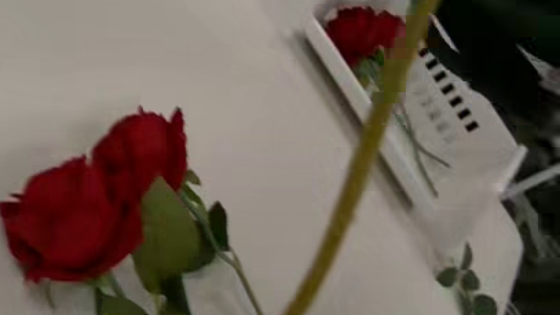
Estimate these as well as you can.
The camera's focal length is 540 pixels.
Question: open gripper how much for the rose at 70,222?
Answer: Approx. 7.4 centimetres

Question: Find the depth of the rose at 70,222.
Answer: Approx. 31.4 centimetres

